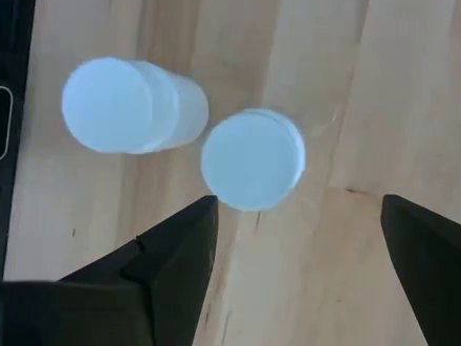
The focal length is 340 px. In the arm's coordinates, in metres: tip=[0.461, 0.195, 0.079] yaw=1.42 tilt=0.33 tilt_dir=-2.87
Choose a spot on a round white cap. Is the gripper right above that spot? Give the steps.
Round white cap: pixel (253, 158)
Going straight down, the gripper lands at: (315, 178)
Error right in the image ≈ -0.021 m
Error up in the image ≈ 0.016 m
Image right, in the arm's axes = (cos(yaw), sin(yaw)) = (cos(1.42), sin(1.42)) = (0.150, 0.989)
Image up, in the arm's axes = (-sin(yaw), cos(yaw)) = (-0.989, 0.150)
Move = error right * image right + error up * image up = -0.021 * (0.150, 0.989) + 0.016 * (-0.989, 0.150) = (-0.019, -0.018) m
Goal = tip + move = (0.461, 0.195) + (-0.019, -0.018) = (0.442, 0.177) m
Length of the move = sqrt((-0.019)^2 + (-0.018)^2) = 0.026 m
Lined up (within 0.02 m)? 0.026 >= 0.02, so no
